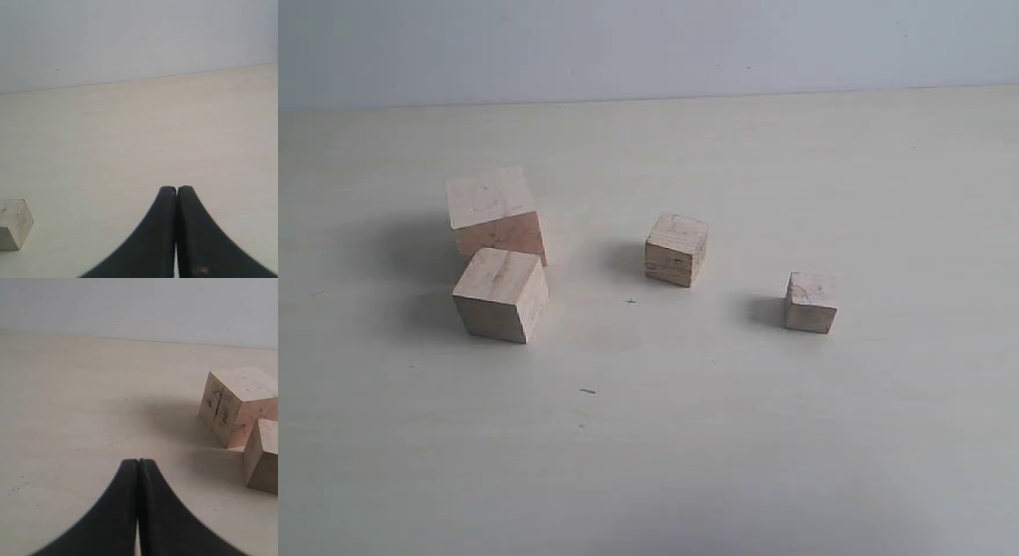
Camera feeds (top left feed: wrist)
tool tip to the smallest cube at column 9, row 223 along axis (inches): 5.6
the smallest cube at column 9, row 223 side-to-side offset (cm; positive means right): -16.7
